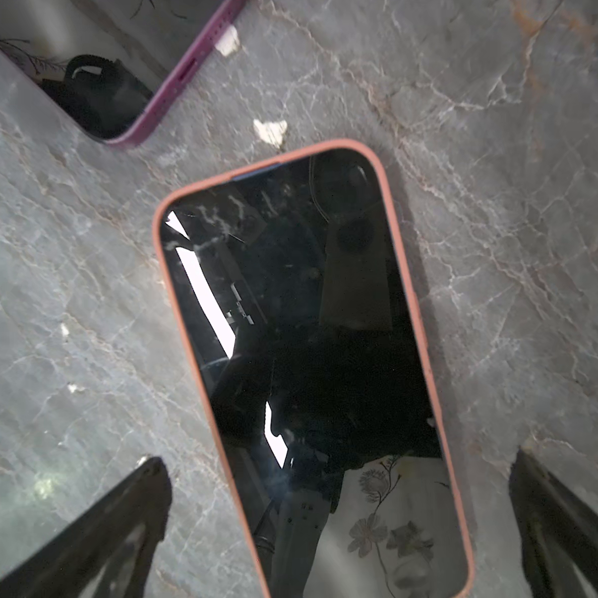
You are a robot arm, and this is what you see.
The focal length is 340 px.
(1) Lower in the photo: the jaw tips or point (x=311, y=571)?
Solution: Point (x=311, y=571).
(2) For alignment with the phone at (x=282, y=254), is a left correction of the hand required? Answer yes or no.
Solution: Yes.
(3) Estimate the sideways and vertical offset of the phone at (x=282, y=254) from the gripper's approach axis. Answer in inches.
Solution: left 0.6, up 1.9
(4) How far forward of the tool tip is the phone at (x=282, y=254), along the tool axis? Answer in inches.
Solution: 1.5
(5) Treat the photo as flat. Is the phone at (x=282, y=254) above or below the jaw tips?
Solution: Above.
